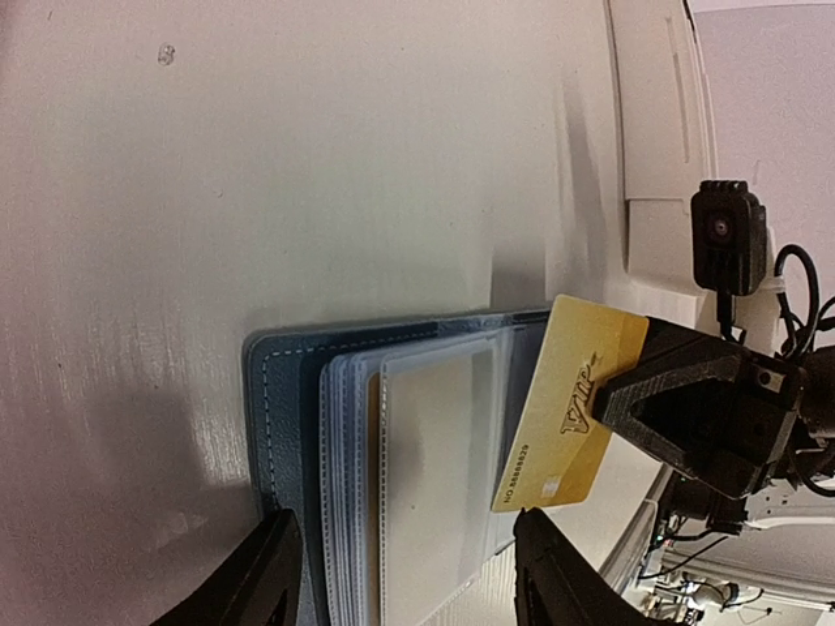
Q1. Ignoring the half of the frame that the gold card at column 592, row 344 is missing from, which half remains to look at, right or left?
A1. Right

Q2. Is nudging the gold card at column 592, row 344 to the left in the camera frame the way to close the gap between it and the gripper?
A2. Yes

